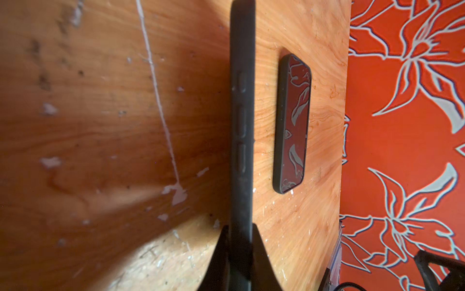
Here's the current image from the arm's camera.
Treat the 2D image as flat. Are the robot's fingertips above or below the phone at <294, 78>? Below
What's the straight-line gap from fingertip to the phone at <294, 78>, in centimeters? Approximately 16.3 centimeters
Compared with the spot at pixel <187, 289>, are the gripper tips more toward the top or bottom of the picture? Top
